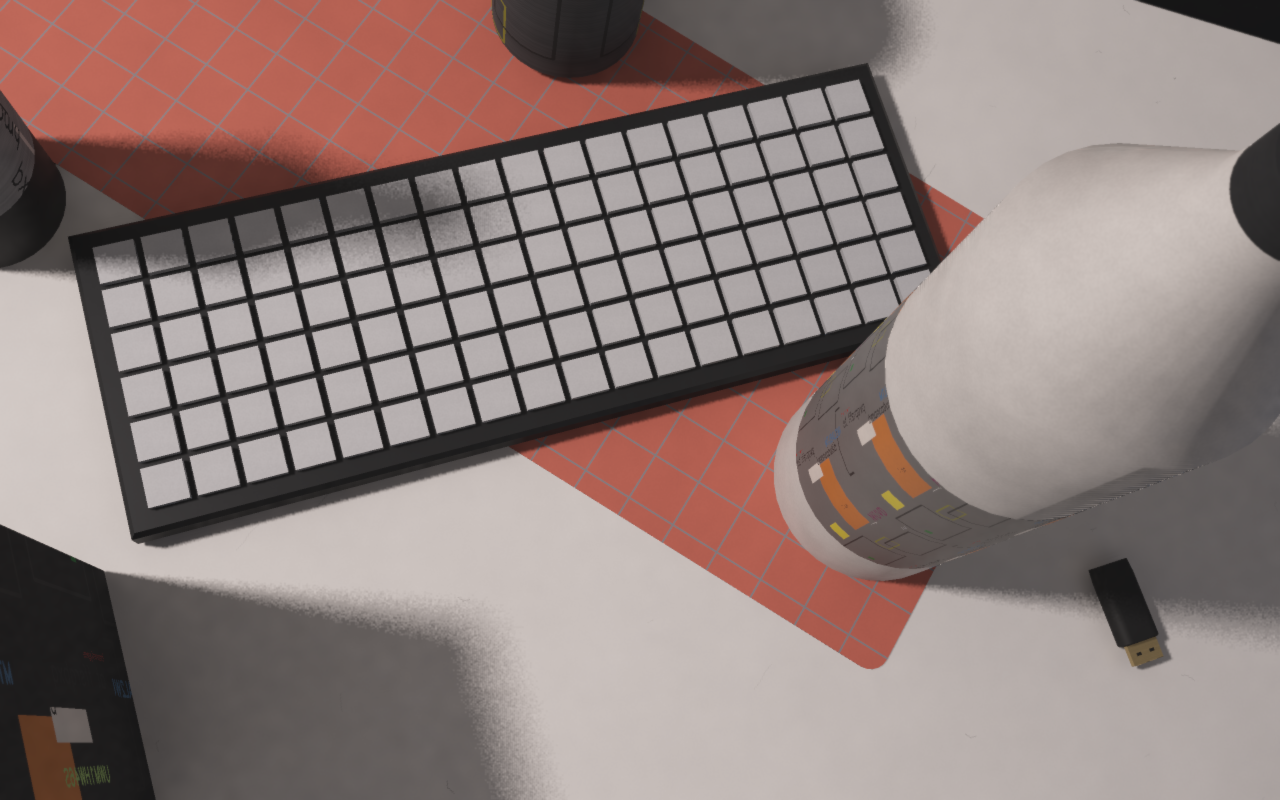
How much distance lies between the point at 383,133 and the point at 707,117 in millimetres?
144

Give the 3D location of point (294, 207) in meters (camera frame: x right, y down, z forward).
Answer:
(-0.144, -0.080, 0.528)

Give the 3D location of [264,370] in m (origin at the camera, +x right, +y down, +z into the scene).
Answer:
(-0.152, -0.012, 0.512)

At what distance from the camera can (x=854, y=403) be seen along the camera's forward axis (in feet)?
1.394

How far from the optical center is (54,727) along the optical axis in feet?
1.268

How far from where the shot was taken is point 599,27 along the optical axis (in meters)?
0.535

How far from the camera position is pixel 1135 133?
60.8 centimetres

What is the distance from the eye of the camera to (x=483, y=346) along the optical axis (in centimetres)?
52.3

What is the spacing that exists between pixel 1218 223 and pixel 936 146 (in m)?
0.338

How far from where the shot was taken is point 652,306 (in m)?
0.536

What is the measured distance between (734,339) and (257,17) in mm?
258

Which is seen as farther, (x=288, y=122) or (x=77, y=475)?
(x=288, y=122)

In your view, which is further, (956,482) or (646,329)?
(646,329)

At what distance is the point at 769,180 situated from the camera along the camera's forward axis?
1.843 feet

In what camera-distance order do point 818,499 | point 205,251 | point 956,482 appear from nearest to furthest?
point 956,482 → point 818,499 → point 205,251

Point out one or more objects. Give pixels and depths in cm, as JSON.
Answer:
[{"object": "plug", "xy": [1126, 611], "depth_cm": 53.5}]

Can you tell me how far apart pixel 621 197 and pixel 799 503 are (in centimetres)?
15.3

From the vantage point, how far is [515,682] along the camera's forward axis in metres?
0.507
